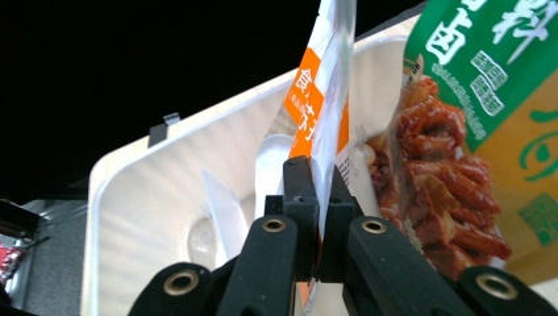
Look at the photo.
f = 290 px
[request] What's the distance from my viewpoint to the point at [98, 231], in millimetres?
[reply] 167
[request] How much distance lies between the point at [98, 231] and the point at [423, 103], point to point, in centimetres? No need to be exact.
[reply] 21
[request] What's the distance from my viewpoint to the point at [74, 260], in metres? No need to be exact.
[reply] 0.99
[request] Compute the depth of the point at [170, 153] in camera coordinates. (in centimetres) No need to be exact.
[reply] 19
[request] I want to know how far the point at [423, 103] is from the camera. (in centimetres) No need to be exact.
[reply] 17
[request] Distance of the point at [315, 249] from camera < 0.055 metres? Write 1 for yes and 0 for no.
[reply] 0
